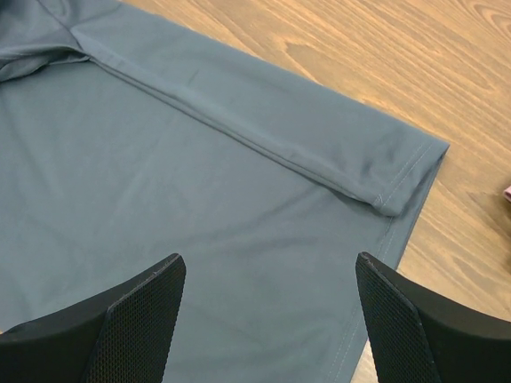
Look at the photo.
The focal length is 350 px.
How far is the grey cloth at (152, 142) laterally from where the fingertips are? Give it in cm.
12.3 cm to the left, roughly.
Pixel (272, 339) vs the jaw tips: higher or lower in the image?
Pixel (272, 339) is lower in the image.
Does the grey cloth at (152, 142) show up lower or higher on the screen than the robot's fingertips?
The grey cloth at (152, 142) is higher in the shot.
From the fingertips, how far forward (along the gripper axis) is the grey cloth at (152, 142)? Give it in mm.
It's 201 mm.
